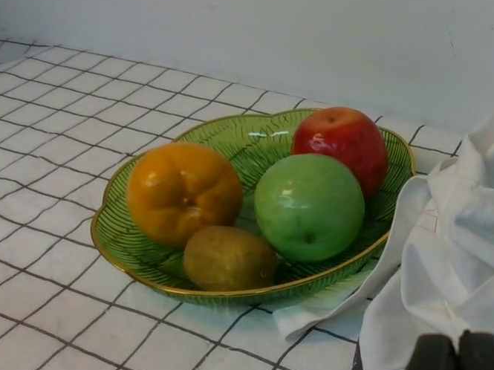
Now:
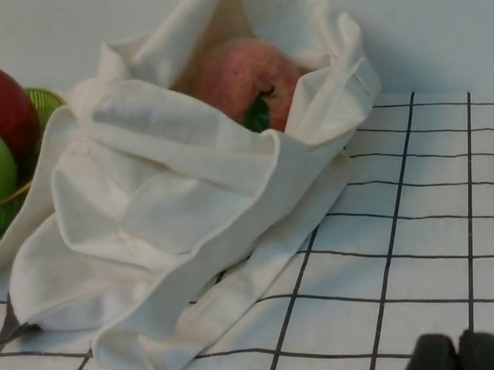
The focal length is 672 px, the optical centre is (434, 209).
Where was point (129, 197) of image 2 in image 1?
[469, 293]
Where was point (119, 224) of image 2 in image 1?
[451, 303]
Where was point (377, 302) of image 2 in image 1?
out of view
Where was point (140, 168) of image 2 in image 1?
[481, 268]
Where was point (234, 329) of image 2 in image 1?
out of view
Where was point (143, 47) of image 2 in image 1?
out of view
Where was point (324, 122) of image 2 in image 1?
out of view
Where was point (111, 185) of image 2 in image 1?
[452, 271]
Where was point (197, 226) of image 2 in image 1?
out of view
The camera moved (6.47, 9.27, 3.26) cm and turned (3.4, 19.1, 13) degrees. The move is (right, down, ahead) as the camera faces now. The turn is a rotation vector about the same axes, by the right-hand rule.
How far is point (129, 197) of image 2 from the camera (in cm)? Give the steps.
Same point in image 1: (469, 293)
Lens distortion: small
Corrected for the turn = (469, 293) rotated by (-3.4, -19.1, -13) degrees = (265, 353)
Shift in y = 353 - 197 = 156 px
Pixels from centre = 353 - 209 = 144 px
Depth = (focal length * move down - pixels from centre * move ahead) / shift = (672 * 9.27 - 144 * 3.26) / 156 = (6229.44 - 469.44) / 156 = 5760 / 156 = 36.9 cm
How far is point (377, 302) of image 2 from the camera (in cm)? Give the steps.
Same point in image 1: out of view, so can't triangulate
Depth ~ 37.7 cm
